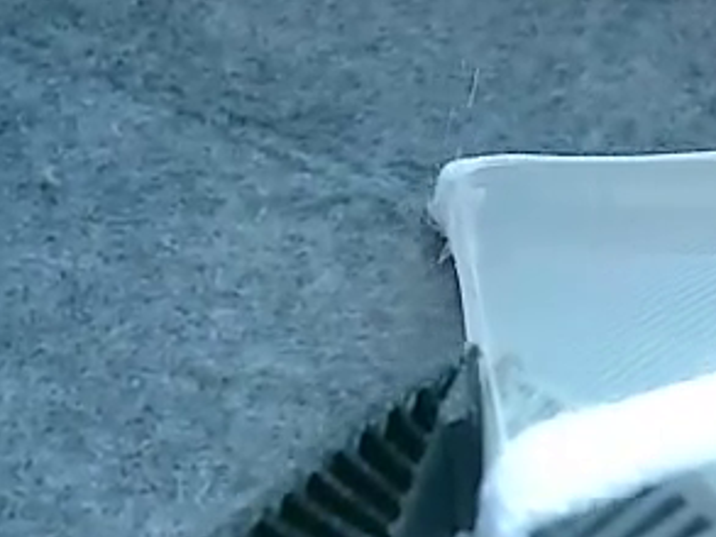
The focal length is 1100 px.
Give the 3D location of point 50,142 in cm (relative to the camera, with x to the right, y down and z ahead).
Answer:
(-8.3, -3.5, 31.6)

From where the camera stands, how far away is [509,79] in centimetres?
30.8

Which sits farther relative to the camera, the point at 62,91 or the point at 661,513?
the point at 62,91

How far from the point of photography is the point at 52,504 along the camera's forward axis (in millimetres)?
291

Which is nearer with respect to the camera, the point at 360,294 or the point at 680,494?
the point at 680,494

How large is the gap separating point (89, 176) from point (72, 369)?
0.052m

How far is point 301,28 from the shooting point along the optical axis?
0.318m

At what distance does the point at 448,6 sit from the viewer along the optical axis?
12.41 inches

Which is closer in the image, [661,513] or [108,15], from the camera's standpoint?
[661,513]

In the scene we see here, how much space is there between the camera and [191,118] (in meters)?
0.314

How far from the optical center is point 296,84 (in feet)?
1.028

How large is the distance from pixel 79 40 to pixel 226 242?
0.074 metres

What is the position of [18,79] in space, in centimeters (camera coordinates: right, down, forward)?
(-9.3, -5.3, 32.2)

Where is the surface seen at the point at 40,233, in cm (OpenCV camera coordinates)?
(-8.3, -1.0, 30.9)

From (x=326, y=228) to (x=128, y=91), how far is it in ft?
0.225

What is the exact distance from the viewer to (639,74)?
304 mm

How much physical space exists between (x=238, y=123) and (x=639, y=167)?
11.1cm

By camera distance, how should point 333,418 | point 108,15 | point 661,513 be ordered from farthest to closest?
point 108,15, point 333,418, point 661,513

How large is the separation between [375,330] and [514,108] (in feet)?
0.241

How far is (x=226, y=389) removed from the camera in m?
0.293

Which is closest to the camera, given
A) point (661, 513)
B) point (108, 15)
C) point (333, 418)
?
point (661, 513)

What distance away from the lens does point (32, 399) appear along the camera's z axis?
0.298 m

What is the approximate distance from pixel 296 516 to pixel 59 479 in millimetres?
198
